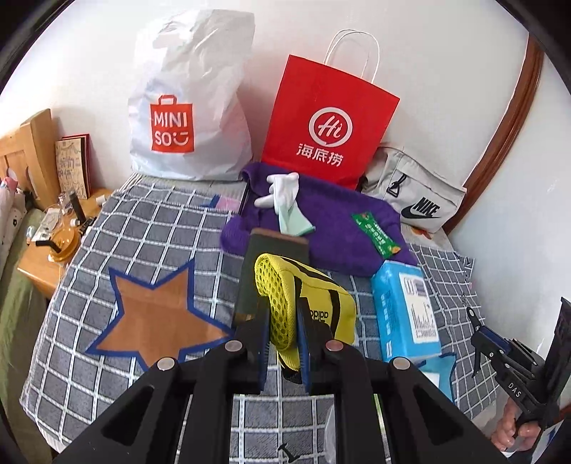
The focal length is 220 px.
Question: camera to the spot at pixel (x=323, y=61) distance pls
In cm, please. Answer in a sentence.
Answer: From the viewpoint of this photo, the spot at pixel (x=323, y=61) is 34.5 centimeters away.

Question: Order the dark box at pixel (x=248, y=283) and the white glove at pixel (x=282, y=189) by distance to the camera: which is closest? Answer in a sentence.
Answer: Comparing how far the dark box at pixel (x=248, y=283) and the white glove at pixel (x=282, y=189) are from the camera, the nearer is the dark box.

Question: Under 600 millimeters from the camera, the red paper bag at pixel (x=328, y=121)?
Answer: yes

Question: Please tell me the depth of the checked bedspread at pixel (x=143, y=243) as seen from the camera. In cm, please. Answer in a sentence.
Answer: The camera is separated from the checked bedspread at pixel (x=143, y=243) by 28.0 centimeters.

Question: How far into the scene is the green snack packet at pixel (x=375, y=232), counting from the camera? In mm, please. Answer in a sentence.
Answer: The green snack packet at pixel (x=375, y=232) appears at a camera distance of 436 millimeters.

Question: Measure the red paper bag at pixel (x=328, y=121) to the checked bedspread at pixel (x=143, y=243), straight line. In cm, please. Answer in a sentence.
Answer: The actual distance between the red paper bag at pixel (x=328, y=121) and the checked bedspread at pixel (x=143, y=243) is close to 38.3 centimeters.

